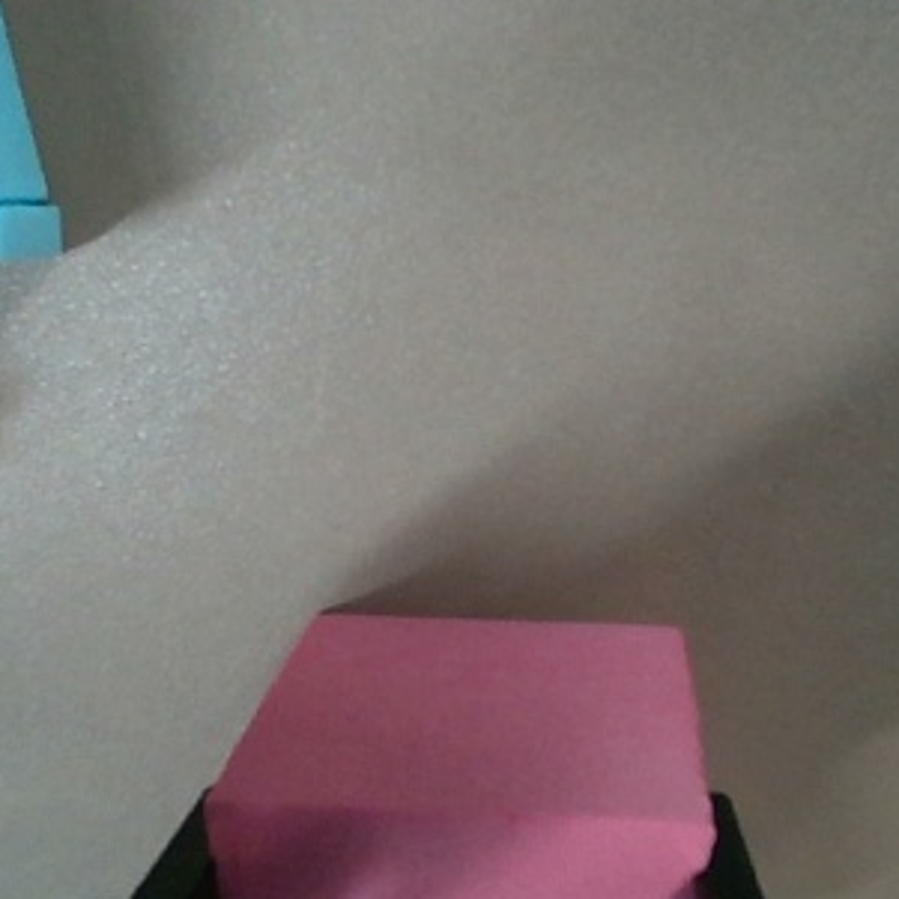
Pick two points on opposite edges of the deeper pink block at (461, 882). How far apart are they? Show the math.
Physical size ≈ 5.5 cm
Edges: (222, 882), (694, 882)
Size in pixels = 694 - 222 = 472 px
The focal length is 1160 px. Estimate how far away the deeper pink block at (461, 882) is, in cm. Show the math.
Distance from the camera = focal length · physical size / size in pixels = 1160 · 5.5 / 472 = 13.5 cm
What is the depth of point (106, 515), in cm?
18.7
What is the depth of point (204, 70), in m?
0.169
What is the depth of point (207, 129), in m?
0.171
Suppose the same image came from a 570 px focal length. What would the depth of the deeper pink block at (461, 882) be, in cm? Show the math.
Distance from the camera = focal length · physical size / size in pixels = 570 · 5.5 / 472 = 6.6 cm
